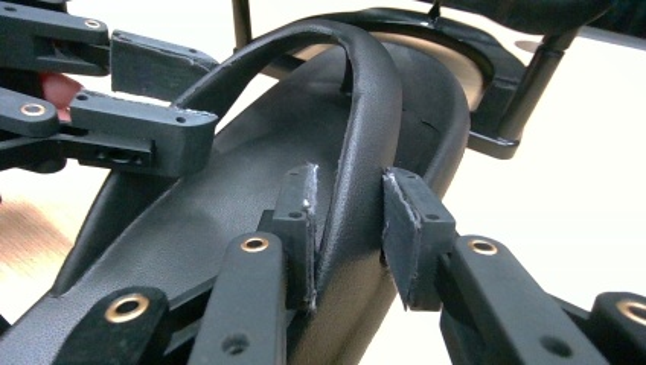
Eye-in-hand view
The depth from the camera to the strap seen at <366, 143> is 3.6 inches.
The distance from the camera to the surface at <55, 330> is 4.0 inches.
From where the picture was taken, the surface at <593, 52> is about 16.5 inches away.
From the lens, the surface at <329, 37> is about 5.2 inches away.
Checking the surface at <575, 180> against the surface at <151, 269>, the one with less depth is the surface at <151, 269>.
